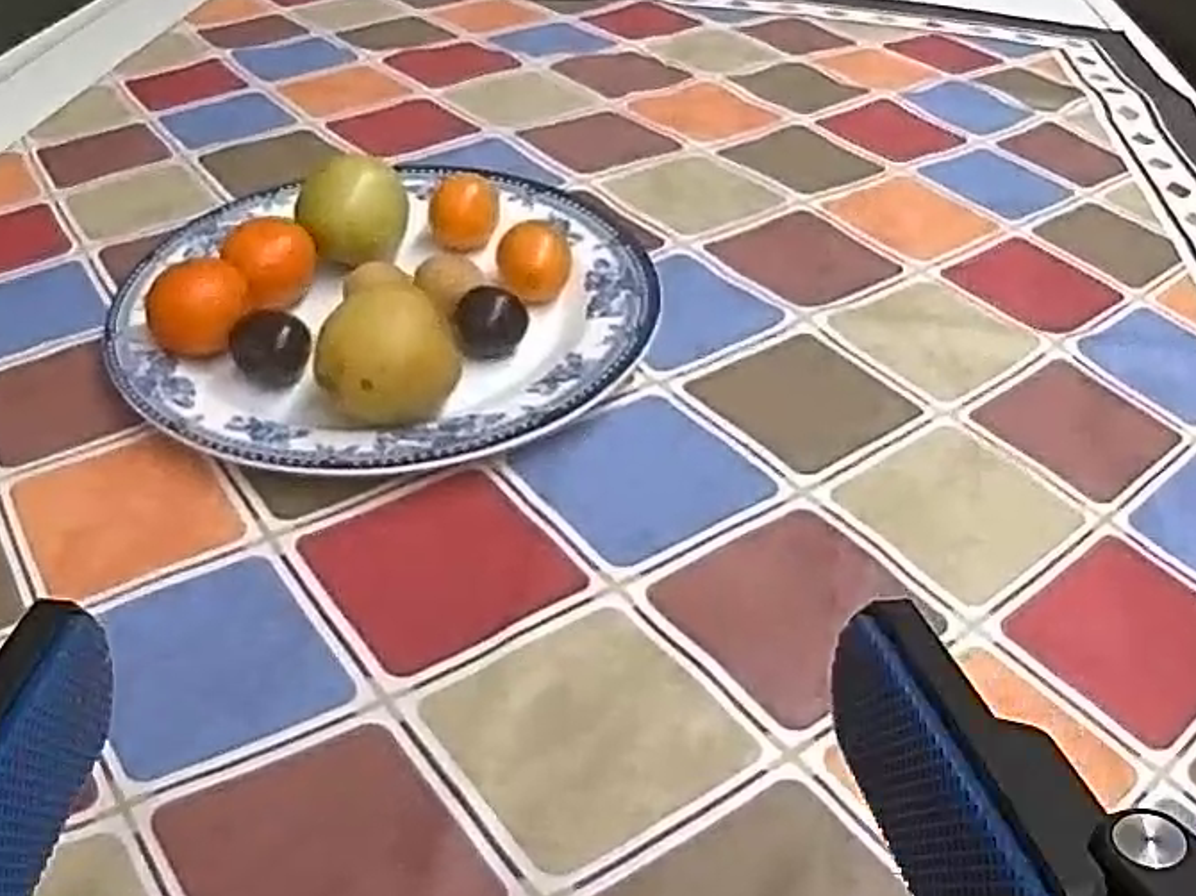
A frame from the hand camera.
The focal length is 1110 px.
Operator: How wide is the large yellow-green fruit at (390, 361) where the fingers would close on it?
Robot: 0.046 meters
Operator: How far from the camera would you say the blue-and-white plate is?
Robot: 0.408 meters
Operator: how far away is the orange at (191, 297) from the camera in this shot
Robot: 0.401 meters
Operator: Q: distance between the orange at (191, 297) and the blue-and-white plate at (579, 345)?
Robot: 0.145 meters
